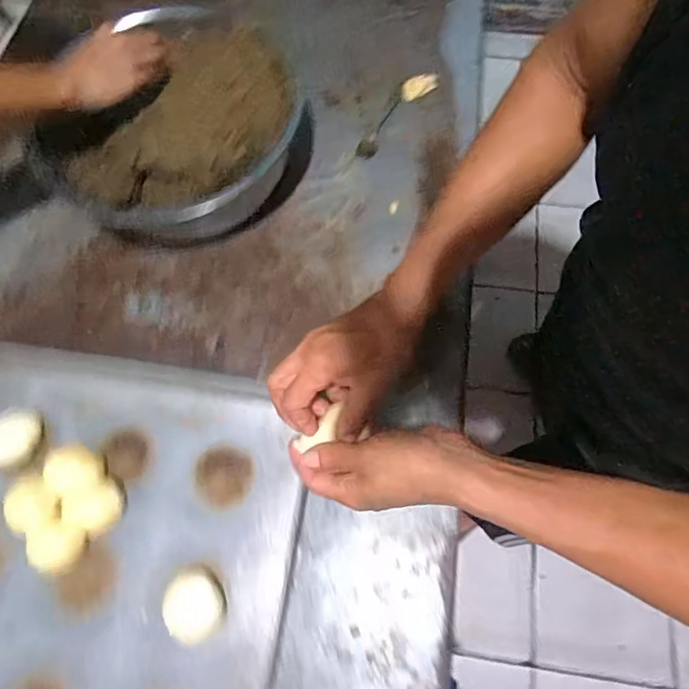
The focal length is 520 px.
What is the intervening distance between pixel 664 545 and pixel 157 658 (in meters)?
0.503

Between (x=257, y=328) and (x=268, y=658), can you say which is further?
(x=257, y=328)

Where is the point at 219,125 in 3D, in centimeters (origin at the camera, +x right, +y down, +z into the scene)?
(-17.0, -30.1, 69.0)

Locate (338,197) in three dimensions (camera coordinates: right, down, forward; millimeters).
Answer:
(-8, -212, 725)

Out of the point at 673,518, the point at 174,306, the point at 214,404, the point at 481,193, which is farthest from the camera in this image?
the point at 174,306

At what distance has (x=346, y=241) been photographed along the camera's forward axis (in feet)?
2.309

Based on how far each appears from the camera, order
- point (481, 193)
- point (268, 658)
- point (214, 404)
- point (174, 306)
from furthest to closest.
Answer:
point (174, 306), point (214, 404), point (268, 658), point (481, 193)

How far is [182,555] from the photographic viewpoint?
2.006 ft

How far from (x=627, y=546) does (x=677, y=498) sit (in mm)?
53

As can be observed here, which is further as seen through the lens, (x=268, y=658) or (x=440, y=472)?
(x=268, y=658)

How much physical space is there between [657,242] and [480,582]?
37.65 inches

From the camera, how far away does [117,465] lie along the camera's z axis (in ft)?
2.066

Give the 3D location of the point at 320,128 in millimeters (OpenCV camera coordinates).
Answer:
(-35, -329, 758)

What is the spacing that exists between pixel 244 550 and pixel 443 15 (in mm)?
847

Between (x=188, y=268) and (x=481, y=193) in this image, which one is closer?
(x=481, y=193)

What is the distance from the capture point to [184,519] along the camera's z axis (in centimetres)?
62.0

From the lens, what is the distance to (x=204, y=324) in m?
0.689

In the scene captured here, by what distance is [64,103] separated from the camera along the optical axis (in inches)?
24.31

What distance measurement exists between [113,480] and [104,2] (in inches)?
33.98

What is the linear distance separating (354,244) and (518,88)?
0.338m

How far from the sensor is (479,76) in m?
0.795

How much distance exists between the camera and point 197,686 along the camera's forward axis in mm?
566

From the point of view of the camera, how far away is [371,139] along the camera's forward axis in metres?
0.748
